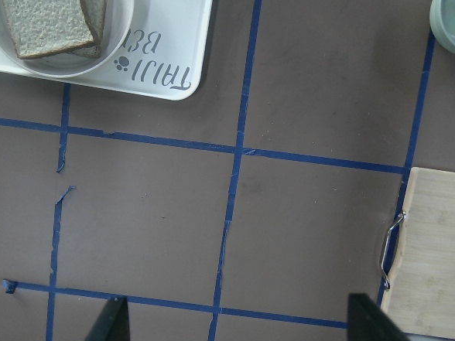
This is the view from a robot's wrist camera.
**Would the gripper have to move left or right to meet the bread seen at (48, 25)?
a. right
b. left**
b

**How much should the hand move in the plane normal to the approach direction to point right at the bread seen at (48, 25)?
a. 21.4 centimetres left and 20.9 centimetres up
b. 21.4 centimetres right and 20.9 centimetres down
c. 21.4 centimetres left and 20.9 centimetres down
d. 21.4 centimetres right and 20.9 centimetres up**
a

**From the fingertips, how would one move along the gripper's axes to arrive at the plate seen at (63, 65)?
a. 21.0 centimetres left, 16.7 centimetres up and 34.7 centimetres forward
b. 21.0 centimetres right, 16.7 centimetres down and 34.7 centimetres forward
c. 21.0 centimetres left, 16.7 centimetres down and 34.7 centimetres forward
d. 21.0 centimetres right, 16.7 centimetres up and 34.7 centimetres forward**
a

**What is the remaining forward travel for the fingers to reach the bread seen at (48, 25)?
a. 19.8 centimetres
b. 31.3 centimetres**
b

